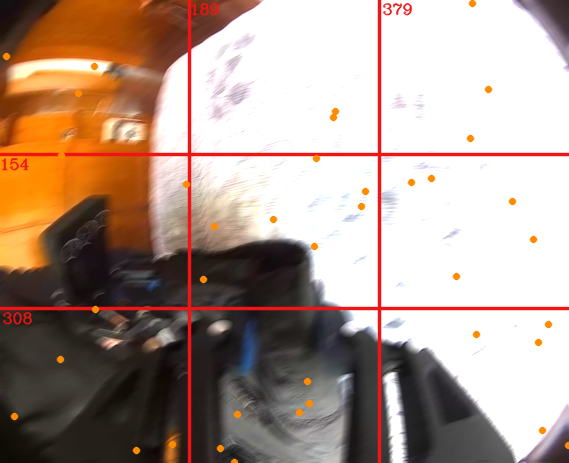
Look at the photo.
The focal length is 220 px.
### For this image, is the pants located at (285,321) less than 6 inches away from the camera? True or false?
True.

